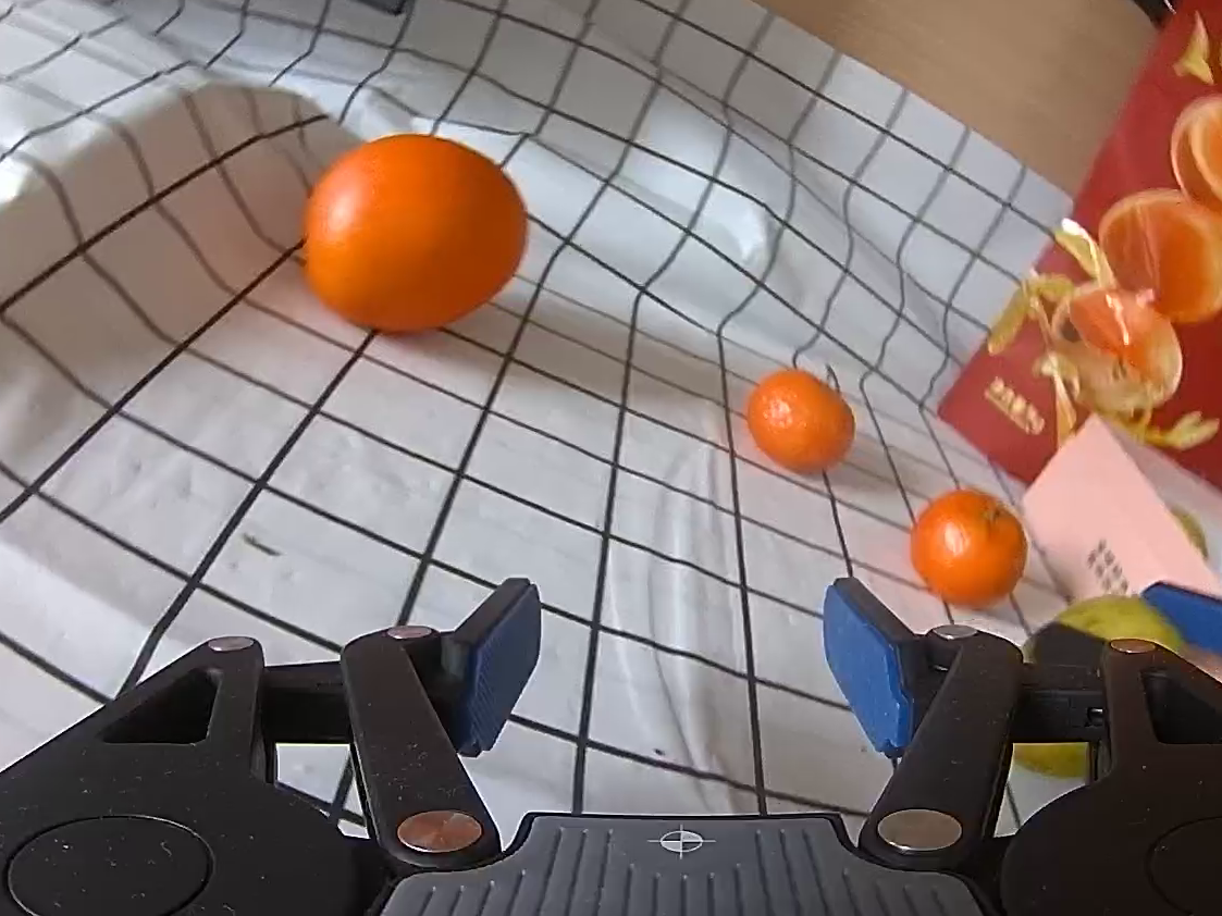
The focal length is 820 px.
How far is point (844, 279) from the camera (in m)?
0.46
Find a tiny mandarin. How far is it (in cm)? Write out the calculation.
Position in the image: (799, 419)
Edge pixels: (753, 391), (846, 453)
Apparent size = sqrt((846 - 753)^2 + (453 - 391)^2) = 112 px
Real size ≈ 4.6 cm
Distance from the camera = focal length * real size / apparent size = 820 * 4.6 / 112 = 33.7 cm
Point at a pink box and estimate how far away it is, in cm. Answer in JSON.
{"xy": [1096, 512], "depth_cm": 37.9}
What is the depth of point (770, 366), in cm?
42.9
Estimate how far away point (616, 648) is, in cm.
20.8
